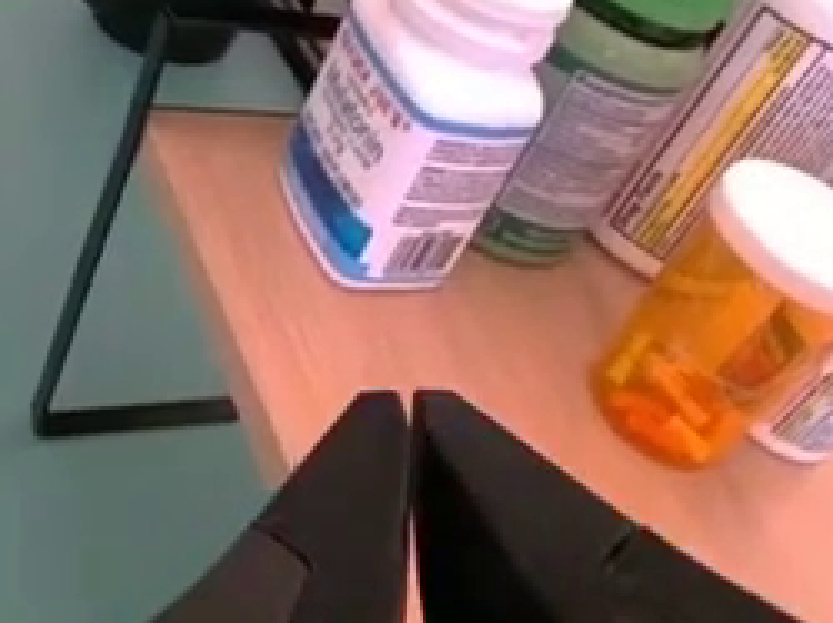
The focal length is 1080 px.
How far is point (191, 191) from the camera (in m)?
0.274
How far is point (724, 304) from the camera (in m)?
0.237
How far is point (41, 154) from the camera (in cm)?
49.1
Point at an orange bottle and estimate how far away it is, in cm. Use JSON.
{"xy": [784, 271], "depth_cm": 22.5}
